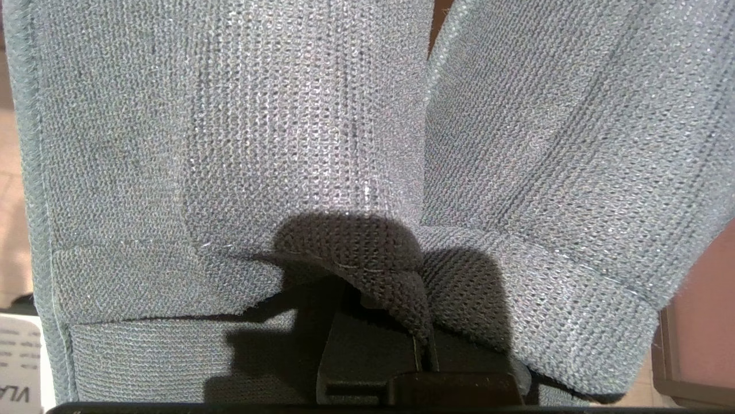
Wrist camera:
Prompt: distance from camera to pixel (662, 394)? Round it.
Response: 62 centimetres

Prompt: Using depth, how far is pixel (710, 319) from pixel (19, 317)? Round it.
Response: 92 centimetres

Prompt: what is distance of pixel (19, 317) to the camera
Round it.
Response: 36 centimetres

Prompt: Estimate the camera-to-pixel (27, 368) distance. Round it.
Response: 35 centimetres

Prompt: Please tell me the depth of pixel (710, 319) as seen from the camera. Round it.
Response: 58 centimetres

